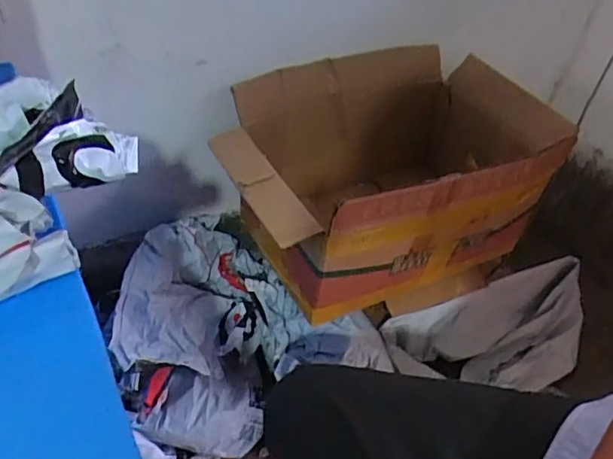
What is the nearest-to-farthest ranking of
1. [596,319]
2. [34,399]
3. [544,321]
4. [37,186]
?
[34,399]
[37,186]
[544,321]
[596,319]

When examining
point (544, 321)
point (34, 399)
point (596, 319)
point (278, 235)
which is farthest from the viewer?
point (596, 319)

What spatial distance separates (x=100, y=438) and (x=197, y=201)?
0.694 m

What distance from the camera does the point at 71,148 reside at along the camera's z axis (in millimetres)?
409

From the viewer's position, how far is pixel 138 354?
0.854 m

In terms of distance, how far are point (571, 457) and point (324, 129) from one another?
674 mm

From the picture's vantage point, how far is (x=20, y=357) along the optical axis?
0.368 m

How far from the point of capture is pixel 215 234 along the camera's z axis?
970 mm

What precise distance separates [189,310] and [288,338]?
0.218m

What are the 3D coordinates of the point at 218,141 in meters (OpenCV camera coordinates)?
(-0.128, -0.128, 0.802)

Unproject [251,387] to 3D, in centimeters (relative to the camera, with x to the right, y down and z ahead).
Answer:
(-9.7, 27.6, 96.8)

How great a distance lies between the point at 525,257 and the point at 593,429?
2.898ft

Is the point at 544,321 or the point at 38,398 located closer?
the point at 38,398

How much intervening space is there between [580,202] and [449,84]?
502 mm

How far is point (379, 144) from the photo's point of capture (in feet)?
3.552

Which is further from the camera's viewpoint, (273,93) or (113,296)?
(113,296)

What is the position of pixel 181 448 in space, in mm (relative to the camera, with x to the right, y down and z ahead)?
(-213, 373, 944)

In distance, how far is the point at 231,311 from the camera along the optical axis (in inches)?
37.57

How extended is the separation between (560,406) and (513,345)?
26.34 inches

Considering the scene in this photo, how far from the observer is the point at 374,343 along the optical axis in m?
0.887

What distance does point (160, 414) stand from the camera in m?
0.900

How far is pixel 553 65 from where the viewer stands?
1.254 meters

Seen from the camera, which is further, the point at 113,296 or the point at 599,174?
the point at 599,174
